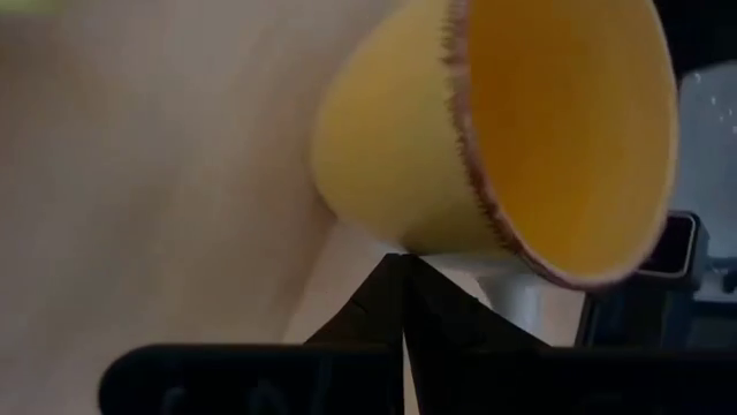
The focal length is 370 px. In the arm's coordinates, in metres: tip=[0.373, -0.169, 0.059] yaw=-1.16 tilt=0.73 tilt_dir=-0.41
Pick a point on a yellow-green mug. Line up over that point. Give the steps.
Yellow-green mug: pixel (495, 144)
Going straight down, the gripper lands at: (405, 276)
Error right in the picture: about 0.046 m
Error up in the picture: about 0.049 m
Picture right, in the arm's axes = (cos(yaw), sin(yaw)) = (cos(-1.16), sin(-1.16)) = (0.399, -0.917)
Picture up, in the arm's axes = (-sin(yaw), cos(yaw)) = (0.917, 0.399)
Move = error right * picture right + error up * picture up = 0.046 * (0.399, -0.917) + 0.049 * (0.917, 0.399) = (0.063, -0.023) m
Goal = tip + move = (0.373, -0.169) + (0.063, -0.023) = (0.436, -0.192) m
Length of the move = sqrt(0.063^2 + (-0.023)^2) = 0.067 m
Lined up already (within 0.02 m)? 0.067 >= 0.02, so no
